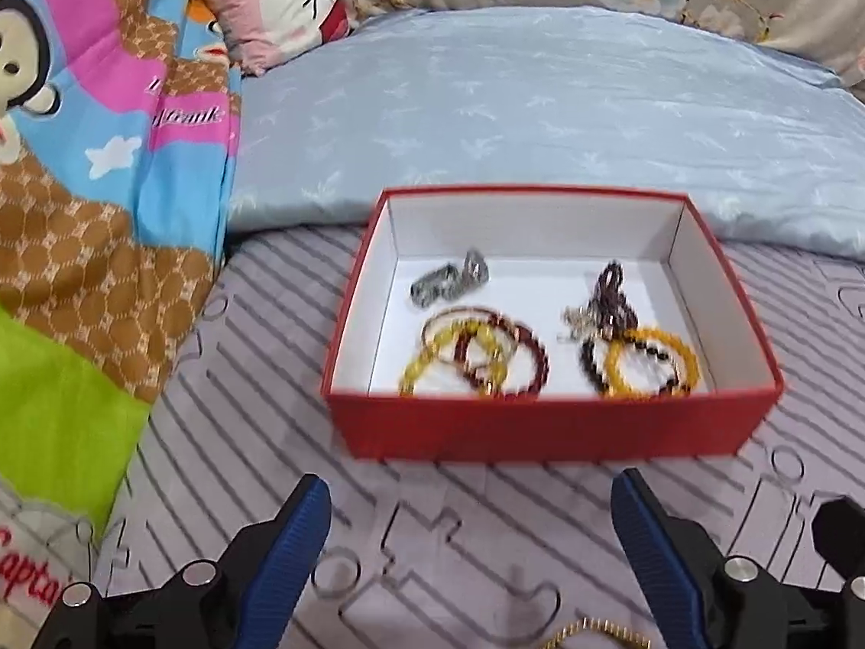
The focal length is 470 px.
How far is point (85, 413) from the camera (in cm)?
24.4
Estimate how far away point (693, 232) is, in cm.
30.4
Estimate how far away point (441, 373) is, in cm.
29.0
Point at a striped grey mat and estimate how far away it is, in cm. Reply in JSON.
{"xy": [390, 618], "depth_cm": 19.5}
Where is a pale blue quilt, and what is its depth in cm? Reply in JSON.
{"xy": [582, 107], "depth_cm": 49.7}
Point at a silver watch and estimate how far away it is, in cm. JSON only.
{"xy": [450, 281], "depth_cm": 34.1}
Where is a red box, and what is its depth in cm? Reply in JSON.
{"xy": [547, 434], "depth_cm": 22.1}
